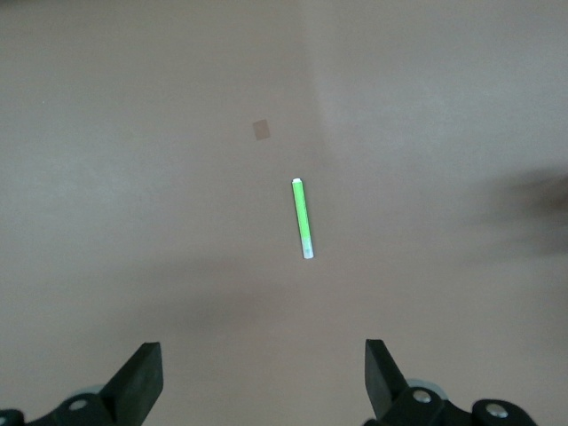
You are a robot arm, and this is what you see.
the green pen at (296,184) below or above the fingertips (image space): above
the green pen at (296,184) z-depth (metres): 0.559
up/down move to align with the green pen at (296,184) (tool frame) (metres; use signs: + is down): -0.080
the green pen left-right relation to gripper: right
